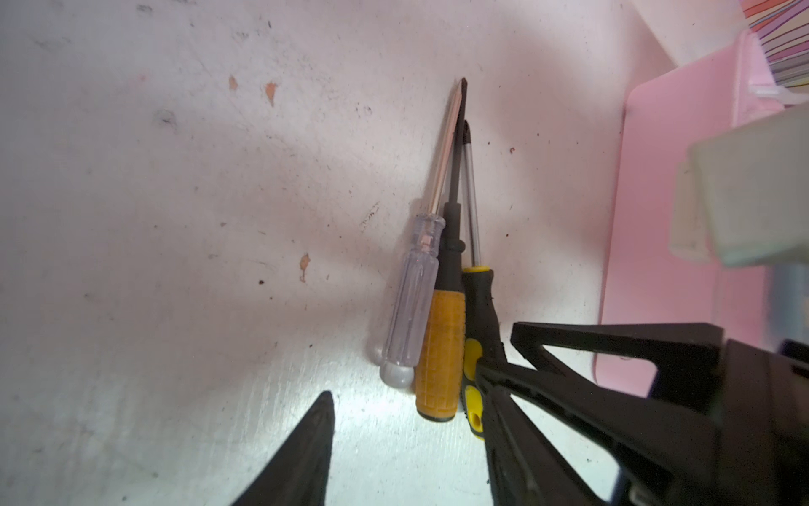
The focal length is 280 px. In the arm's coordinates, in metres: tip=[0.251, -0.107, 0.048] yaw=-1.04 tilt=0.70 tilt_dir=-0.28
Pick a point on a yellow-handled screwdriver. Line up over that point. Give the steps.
Yellow-handled screwdriver: at (436, 383)
Where the gripper would land: (357, 367)
Gap right in the image ≈ 0.030 m
Gap up in the image ≈ -0.007 m
Image right, in the arm's axes = (cos(yaw), sin(yaw)) = (cos(-1.04), sin(-1.04)) = (0.506, -0.862)
Image up, in the arm's axes = (-sin(yaw), cos(yaw)) = (0.862, 0.506)
Move = gap right × image right + gap up × image up = 0.030 × (0.506, -0.862) + (-0.007) × (0.862, 0.506) = (0.009, -0.029) m
Goal = tip + move = (0.251, -0.107) + (0.009, -0.029) = (0.260, -0.136) m
Length of the move = √(0.009² + (-0.029)²) = 0.030 m
Lined up before the move (within 0.02 m)? 0.030 ≥ 0.02, so no
